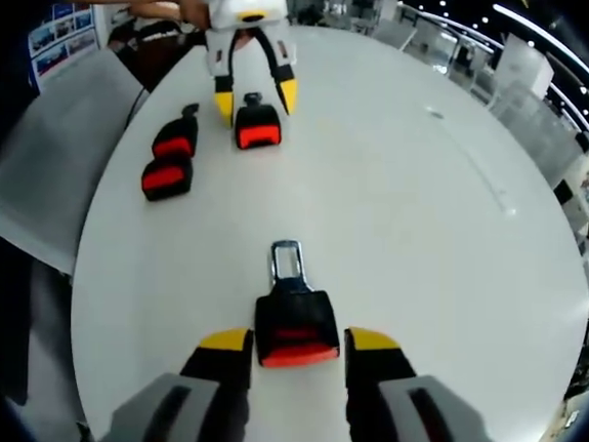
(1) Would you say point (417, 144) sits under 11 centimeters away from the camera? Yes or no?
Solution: No
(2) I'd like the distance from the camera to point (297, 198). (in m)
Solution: 0.197 meters
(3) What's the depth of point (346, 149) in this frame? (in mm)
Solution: 242 millimeters
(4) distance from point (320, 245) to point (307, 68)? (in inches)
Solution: 17.7 inches
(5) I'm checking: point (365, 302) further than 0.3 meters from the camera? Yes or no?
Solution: No
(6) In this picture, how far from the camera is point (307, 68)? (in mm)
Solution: 416 millimeters
